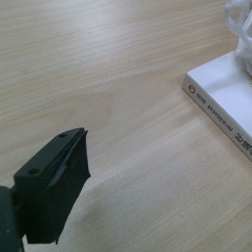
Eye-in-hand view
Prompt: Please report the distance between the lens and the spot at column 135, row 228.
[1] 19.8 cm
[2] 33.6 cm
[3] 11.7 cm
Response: 3

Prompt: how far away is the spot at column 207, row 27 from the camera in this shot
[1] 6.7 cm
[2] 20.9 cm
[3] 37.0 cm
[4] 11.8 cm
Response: 2

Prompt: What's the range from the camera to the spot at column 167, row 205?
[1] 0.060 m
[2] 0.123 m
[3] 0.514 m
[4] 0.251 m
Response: 2

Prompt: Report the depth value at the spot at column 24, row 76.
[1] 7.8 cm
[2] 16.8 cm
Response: 2

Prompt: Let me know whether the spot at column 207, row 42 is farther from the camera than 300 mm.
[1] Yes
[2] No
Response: 2

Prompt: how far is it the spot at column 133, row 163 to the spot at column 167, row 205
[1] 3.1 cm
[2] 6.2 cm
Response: 1

